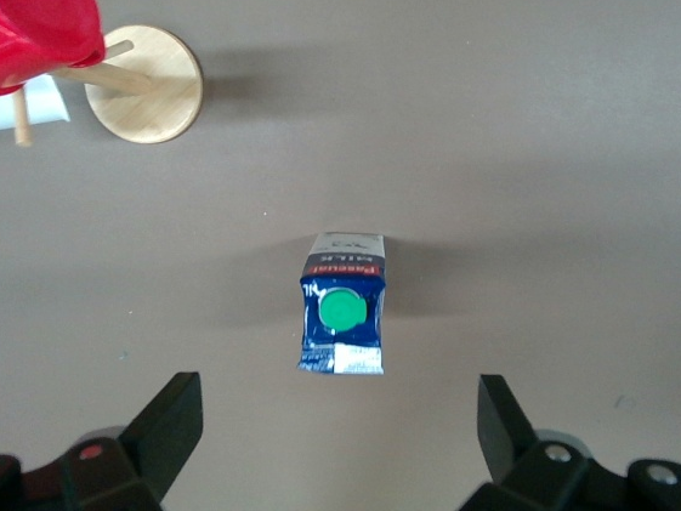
> aligned with the round green cap within 1 centimetre?
Nope.
> Checking: how far is the round green cap from my camera right now?
Approximately 36.2 centimetres.
